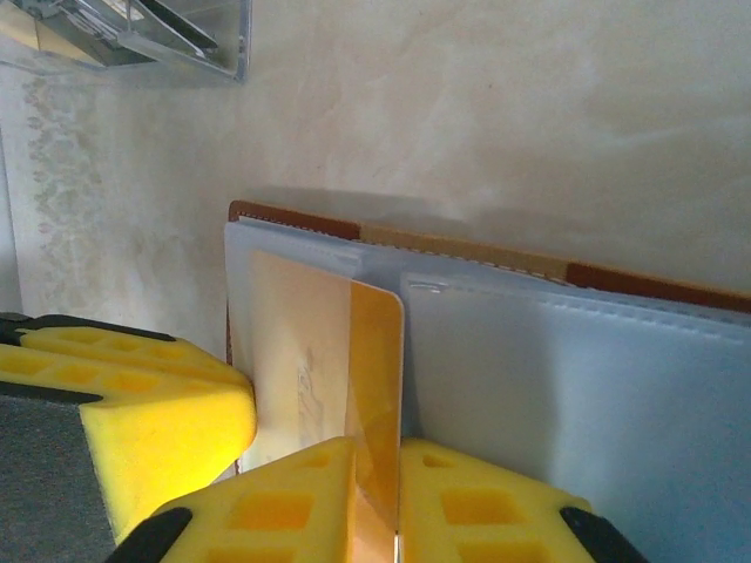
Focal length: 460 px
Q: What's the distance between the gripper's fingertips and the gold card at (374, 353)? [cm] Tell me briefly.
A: Distance from the claw tips to the gold card at (374, 353) is estimated at 2.4 centimetres.
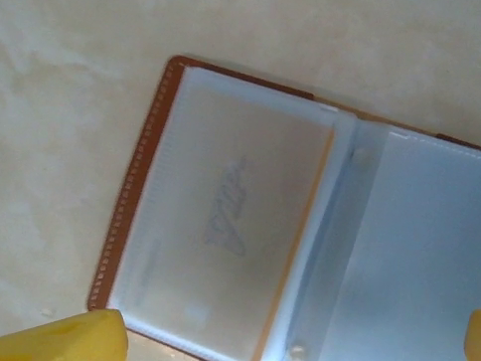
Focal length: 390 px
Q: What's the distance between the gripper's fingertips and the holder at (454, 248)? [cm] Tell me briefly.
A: Distance from the claw tips to the holder at (454, 248) is estimated at 6.2 centimetres.
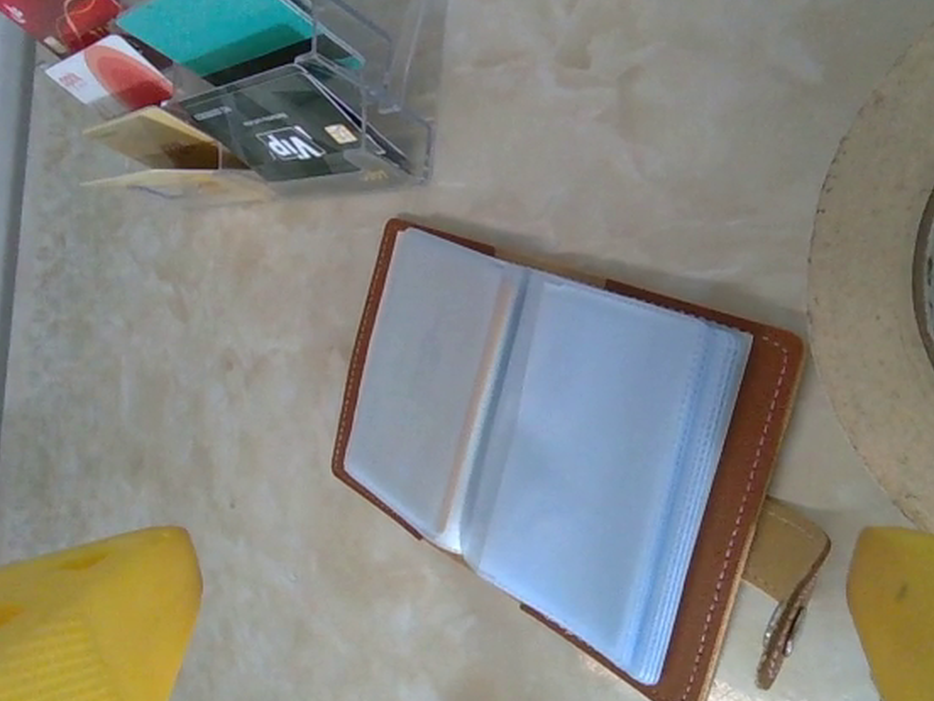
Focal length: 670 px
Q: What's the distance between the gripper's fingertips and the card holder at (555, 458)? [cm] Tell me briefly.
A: Distance from the claw tips to the card holder at (555, 458) is estimated at 9.7 centimetres.
